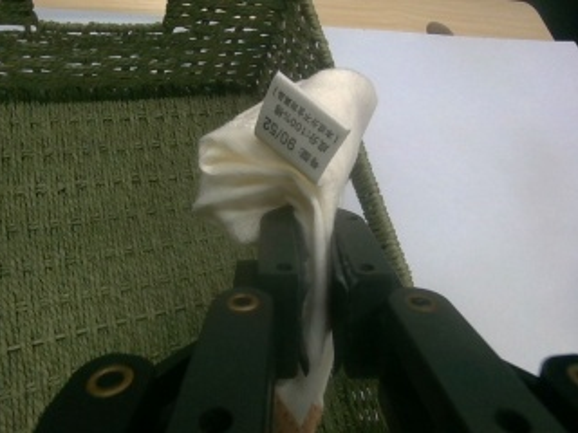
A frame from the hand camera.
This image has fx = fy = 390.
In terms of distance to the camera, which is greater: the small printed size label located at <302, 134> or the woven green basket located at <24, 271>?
The woven green basket

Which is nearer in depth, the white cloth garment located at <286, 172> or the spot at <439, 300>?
The spot at <439, 300>

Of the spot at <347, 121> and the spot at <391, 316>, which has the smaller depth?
The spot at <391, 316>

